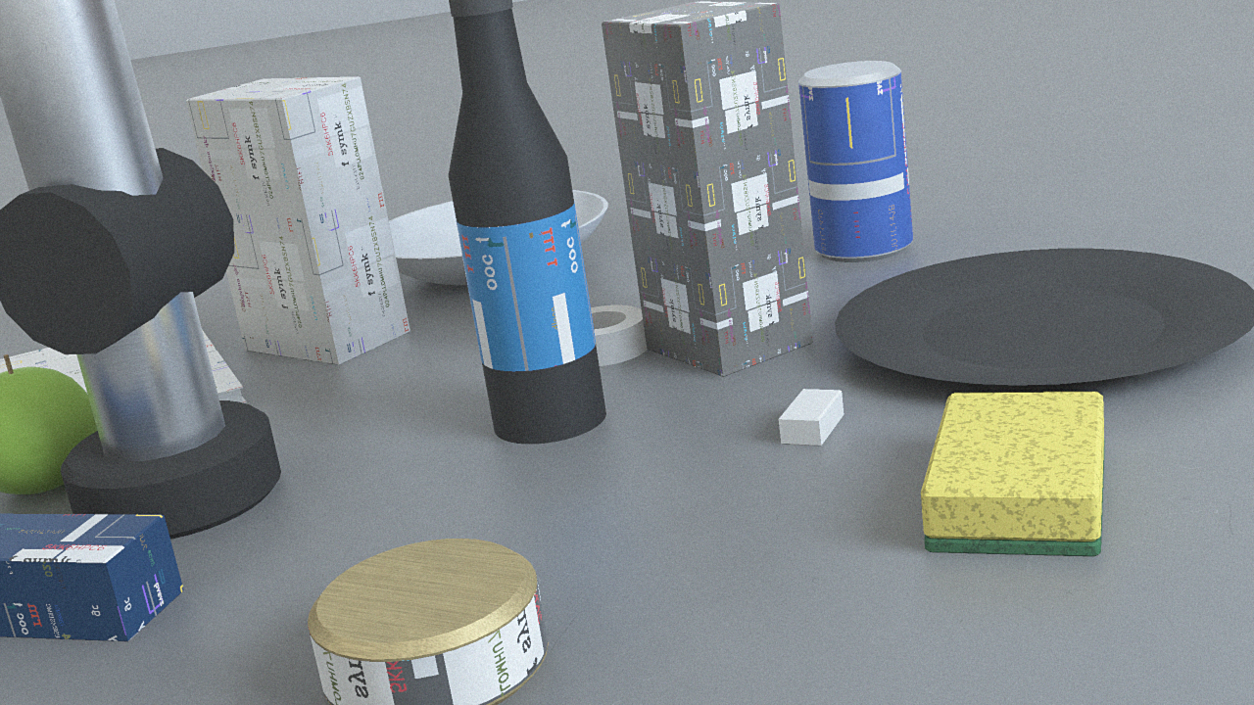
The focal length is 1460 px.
**Question:** What's the 3D distance the box at pixel x=303, y=216 to the plate at pixel x=1047, y=316 in inches? Number only.
**Answer:** 17.2

**Question:** Point x=26, y=317 to the can at pixel x=430, y=627, how far in inches? Number only.
**Answer:** 11.3

**Question:** How far off is point x=26, y=317 from whoever took this picture in inches? Number only.
**Answer:** 26.5

**Question:** Tell me the distance from the viewpoint to the box at pixel x=303, y=216. (in inches) Number only.
**Answer:** 34.6

**Question:** I'd like to know the distance between point x=334, y=616 and point x=972, y=604. (in inches) Number only.
**Answer:** 9.2

**Question:** Which is the far one, point x=442, y=296 or the plate at pixel x=1047, y=316?
**Answer:** point x=442, y=296

